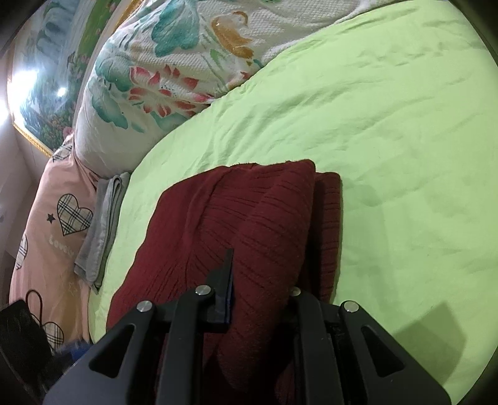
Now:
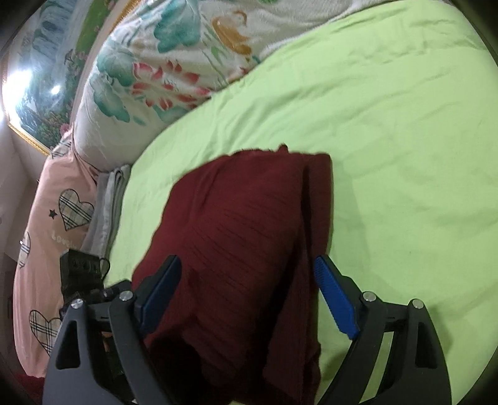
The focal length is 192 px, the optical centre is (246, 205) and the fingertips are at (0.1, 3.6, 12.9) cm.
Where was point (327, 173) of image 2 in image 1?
[335, 196]
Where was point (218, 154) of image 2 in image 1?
[214, 166]
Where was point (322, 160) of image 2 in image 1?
[330, 181]
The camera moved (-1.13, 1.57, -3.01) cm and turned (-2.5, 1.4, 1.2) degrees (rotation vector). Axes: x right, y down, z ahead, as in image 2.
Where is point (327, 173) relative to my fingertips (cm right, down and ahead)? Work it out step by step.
Match in image 1: (335, 196)
Lens distortion: too large to triangulate
Estimated depth ≈ 14.9 cm
Right of the camera ≈ 6.8 cm
Down from the camera ≈ -2.7 cm
Offset = (right, down, depth) − fingertips = (6.8, -2.7, 14.9) − (0.1, 3.6, 12.9) = (6.7, -6.3, 2.0) cm
Between the fingers? no
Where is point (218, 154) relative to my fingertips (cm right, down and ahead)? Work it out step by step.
Match in image 1: (214, 166)
Lens distortion: small
Corrected for the turn = (214, 166) rotated by (2.5, -1.4, -1.2) degrees = (208, 158)
Disparity in x = 208 − 218 = -10 px
Pixels from centre = 208 − 246 = -38 px
Depth = (focal length × move right − pixels from centre × move ahead) ÷ disparity = (192 × (-1.13) − (-38) × (-3.01)) ÷ (-10) = (-216.96 − 114.38) ÷ (-10) = -331.34 ÷ (-10) = 33.1 cm
Right of the camera ≈ -5.0 cm
Down from the camera ≈ -8.9 cm
Offset = (right, down, depth) − fingertips = (-5.0, -8.9, 33.1) − (0.1, 3.6, 12.9) = (-5.1, -12.5, 20.2) cm
Between the fingers? no
